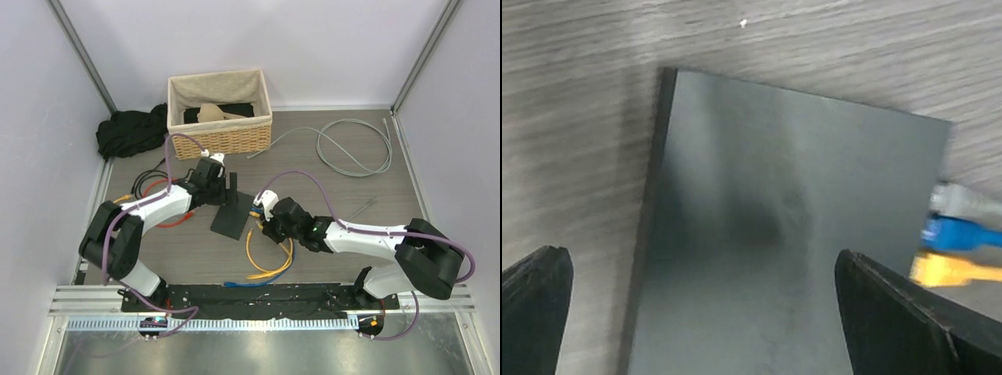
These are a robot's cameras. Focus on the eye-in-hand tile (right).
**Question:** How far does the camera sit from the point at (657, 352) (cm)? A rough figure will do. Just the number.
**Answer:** 17

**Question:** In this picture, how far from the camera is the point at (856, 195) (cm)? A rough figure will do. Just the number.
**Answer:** 18

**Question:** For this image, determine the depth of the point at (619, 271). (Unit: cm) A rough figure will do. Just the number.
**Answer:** 18

